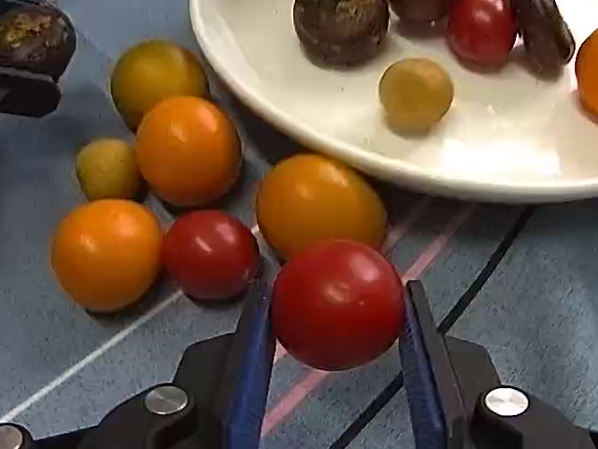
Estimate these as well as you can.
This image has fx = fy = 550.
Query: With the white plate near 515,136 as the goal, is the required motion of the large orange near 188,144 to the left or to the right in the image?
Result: Right
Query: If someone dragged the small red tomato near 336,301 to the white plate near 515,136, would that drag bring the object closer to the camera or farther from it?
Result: Farther
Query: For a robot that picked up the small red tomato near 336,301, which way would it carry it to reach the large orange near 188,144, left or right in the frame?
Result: Left
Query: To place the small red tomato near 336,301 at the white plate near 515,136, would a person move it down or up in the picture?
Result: Up
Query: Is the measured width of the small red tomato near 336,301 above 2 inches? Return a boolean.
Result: False
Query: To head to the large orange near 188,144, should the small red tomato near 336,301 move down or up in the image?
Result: Up
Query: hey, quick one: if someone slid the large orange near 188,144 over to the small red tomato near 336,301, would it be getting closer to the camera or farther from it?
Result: Closer
